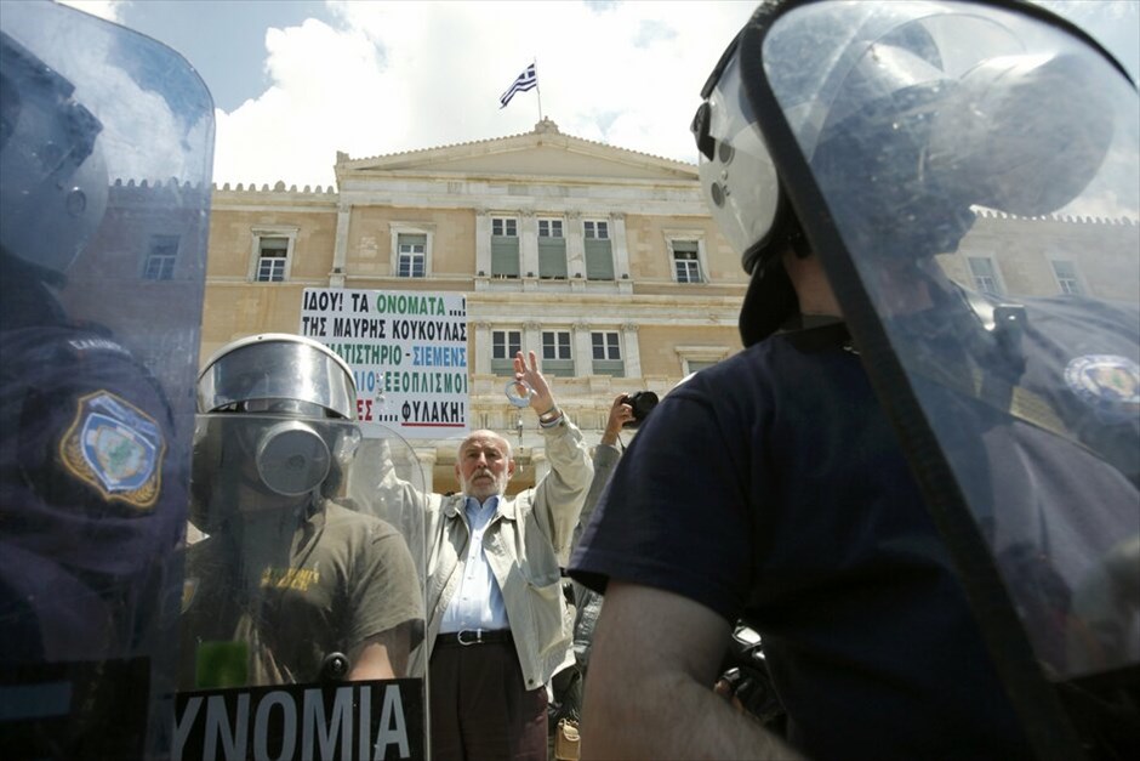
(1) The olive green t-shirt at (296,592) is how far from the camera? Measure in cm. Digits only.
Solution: 169
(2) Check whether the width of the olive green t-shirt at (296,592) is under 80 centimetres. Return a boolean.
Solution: True
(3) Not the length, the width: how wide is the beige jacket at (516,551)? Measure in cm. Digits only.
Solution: 72
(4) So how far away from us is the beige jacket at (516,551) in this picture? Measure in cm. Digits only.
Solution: 321
